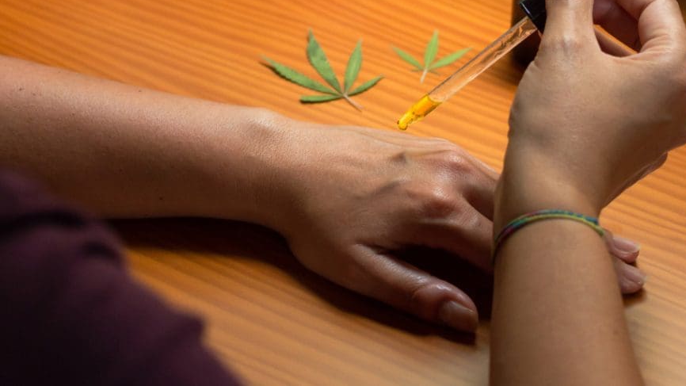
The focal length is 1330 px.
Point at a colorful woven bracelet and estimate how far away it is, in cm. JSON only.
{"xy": [543, 216], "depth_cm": 57.1}
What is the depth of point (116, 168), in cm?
66.7
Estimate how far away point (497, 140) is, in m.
0.736
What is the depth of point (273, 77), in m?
0.773
